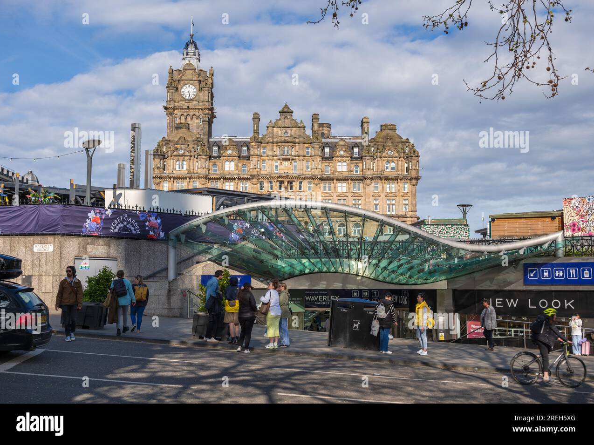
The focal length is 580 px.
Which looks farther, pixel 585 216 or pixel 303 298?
pixel 585 216

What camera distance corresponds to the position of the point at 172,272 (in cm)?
2580

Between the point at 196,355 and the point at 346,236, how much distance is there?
43.7 feet

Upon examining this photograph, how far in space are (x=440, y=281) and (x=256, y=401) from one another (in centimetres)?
2195

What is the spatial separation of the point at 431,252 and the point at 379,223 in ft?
10.4

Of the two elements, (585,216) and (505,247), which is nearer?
(505,247)

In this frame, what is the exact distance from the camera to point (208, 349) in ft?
47.7

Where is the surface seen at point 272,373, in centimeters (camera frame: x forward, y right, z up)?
(1121, -47, -291)

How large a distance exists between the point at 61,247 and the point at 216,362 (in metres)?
13.1

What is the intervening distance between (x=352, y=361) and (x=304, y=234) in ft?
38.6

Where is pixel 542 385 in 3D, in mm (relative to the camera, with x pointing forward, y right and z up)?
(11783, 4993, -3306)

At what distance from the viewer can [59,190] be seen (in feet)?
147

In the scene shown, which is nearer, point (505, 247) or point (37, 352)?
point (37, 352)

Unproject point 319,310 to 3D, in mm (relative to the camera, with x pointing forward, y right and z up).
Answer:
(29971, 1179, -4538)

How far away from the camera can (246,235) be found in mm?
25761

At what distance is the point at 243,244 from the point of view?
26.0 meters

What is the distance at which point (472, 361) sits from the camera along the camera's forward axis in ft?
47.4

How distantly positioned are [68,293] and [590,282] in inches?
854

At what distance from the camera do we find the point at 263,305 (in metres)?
14.7

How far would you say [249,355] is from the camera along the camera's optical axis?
1386 cm

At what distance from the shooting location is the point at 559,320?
2541 cm
